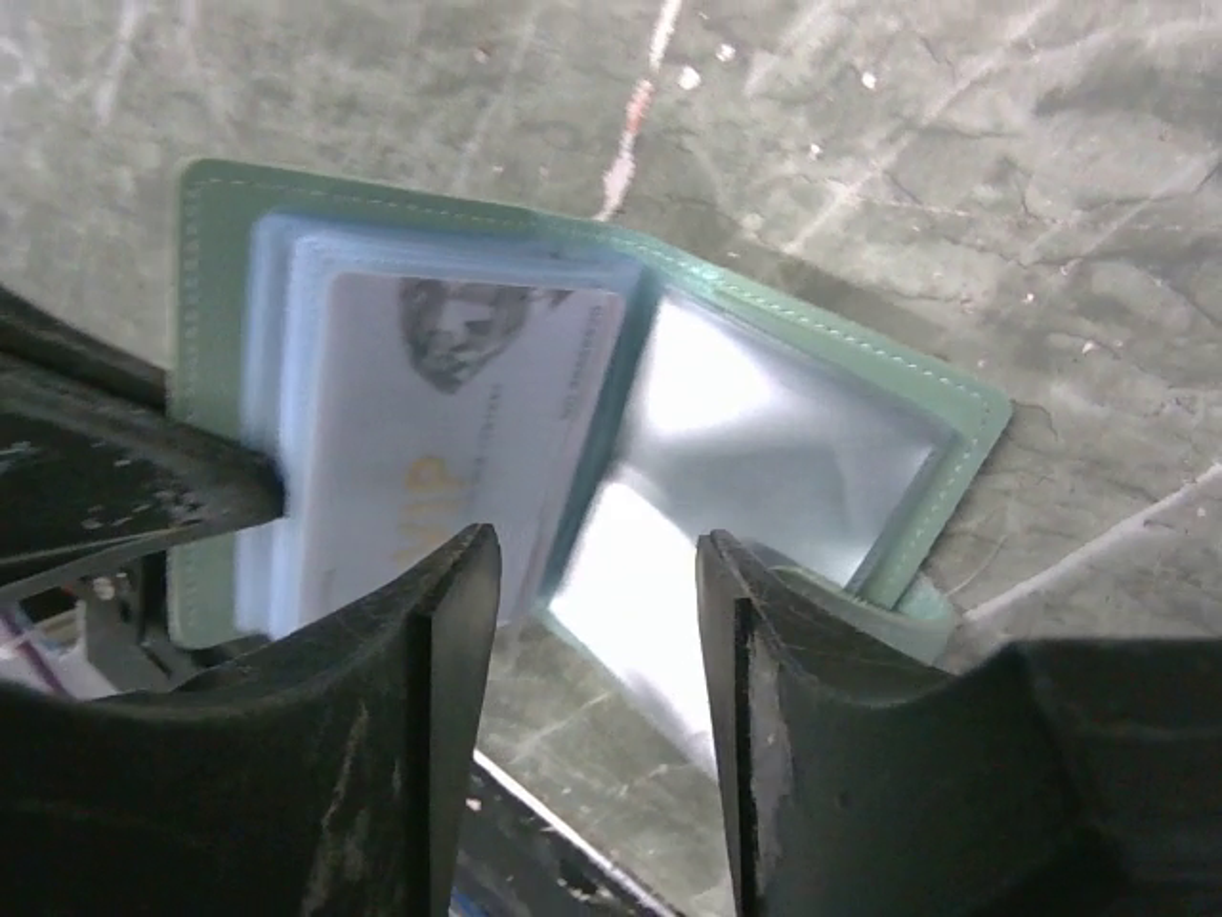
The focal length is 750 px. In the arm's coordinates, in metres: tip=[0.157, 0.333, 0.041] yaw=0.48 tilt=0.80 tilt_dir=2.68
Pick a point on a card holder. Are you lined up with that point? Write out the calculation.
Card holder: at (745, 411)
Where the gripper would land if lowered vertically: (673, 500)
Offset right in the picture ≈ 0.017 m
Offset up in the picture ≈ 0.023 m
Picture right, in the arm's axes = (cos(yaw), sin(yaw)) = (cos(0.48), sin(0.48)) = (0.887, 0.462)
Picture up, in the arm's axes = (-sin(yaw), cos(yaw)) = (-0.462, 0.887)
Move = offset right * picture right + offset up * picture up = 0.017 * (0.887, 0.462) + 0.023 * (-0.462, 0.887) = (0.004, 0.028) m
Target = tip + move = (0.157, 0.333) + (0.004, 0.028) = (0.161, 0.361) m
Distance to move = sqrt(0.004^2 + 0.028^2) = 0.028 m
Lined up (within 0.02 m)? 0.028 >= 0.02, so no
